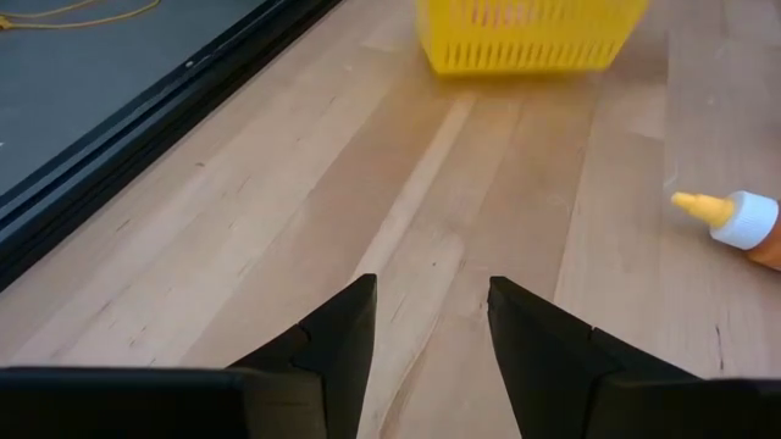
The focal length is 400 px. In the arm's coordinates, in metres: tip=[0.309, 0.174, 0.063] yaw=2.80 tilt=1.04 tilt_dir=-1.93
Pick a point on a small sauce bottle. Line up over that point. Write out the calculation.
Small sauce bottle: at (738, 222)
Spot straight below the gripper: (415, 378)
Offset right in the picture ≈ 0.159 m
Offset up in the picture ≈ 0.066 m
Picture right, in the arm's axes = (cos(yaw), sin(yaw)) = (cos(2.80), sin(2.80)) = (-0.942, 0.335)
Picture up, in the arm's axes = (-sin(yaw), cos(yaw)) = (-0.335, -0.942)
Move = offset right × picture right + offset up × picture up = 0.159 × (-0.942, 0.335) + 0.066 × (-0.335, -0.942) = (-0.172, -0.009) m
New position = tip + move = (0.309, 0.174) + (-0.172, -0.009) = (0.137, 0.165) m
Distance to move = √((-0.172)² + (-0.009)²) = 0.172 m
Lined up already (within 0.02 m)? 0.172 ≥ 0.02, so no
